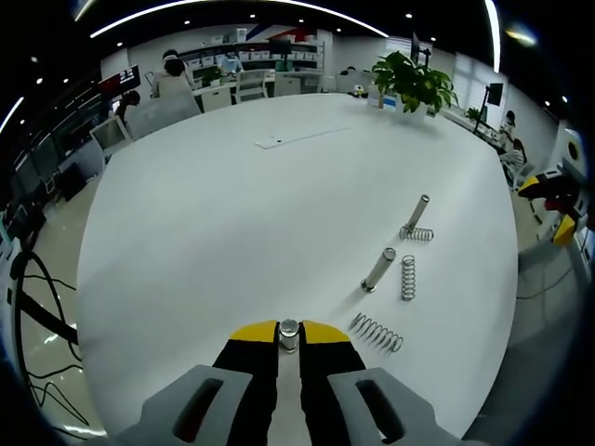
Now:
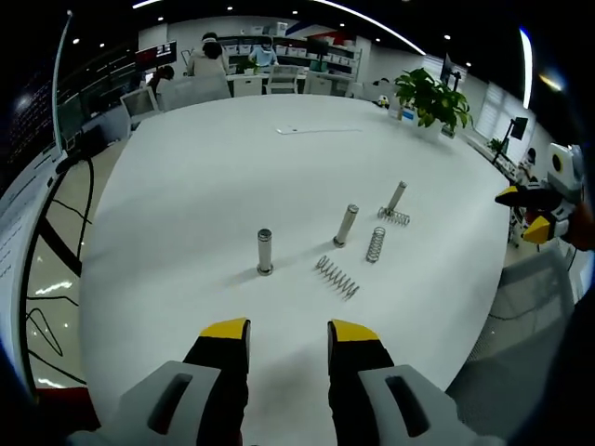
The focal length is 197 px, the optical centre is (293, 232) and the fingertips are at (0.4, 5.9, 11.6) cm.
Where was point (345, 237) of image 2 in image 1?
[376, 282]
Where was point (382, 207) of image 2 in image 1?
[403, 226]
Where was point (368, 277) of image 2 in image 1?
[408, 322]
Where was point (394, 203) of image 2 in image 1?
[415, 219]
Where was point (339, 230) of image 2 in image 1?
[369, 276]
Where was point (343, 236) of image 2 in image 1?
[374, 281]
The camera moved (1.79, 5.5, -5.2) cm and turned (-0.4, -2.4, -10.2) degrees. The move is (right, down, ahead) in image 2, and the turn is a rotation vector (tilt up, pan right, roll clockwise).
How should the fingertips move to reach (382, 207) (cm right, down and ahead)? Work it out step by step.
Match in image 1: (403, 226)
Lens distortion: too large to triangulate
Estimated depth ~ 27.7 cm
Right of the camera ~ 13.6 cm
Down from the camera ~ -3.7 cm
From the fingertips = (right, down, depth) - fingertips = (13.6, -3.7, 27.7) - (0.4, 5.9, 11.6) = (13.2, -9.6, 16.1) cm
Would the fingertips close on that exact spot? no
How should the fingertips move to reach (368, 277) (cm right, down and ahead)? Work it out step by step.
Match in image 1: (408, 322)
Lens distortion: too large to triangulate
Estimated depth ~ 20.8 cm
Right of the camera ~ 8.6 cm
Down from the camera ~ 5.2 cm
From the fingertips = (right, down, depth) - fingertips = (8.6, 5.2, 20.8) - (0.4, 5.9, 11.6) = (8.2, -0.7, 9.2) cm
Would the fingertips close on that exact spot? no
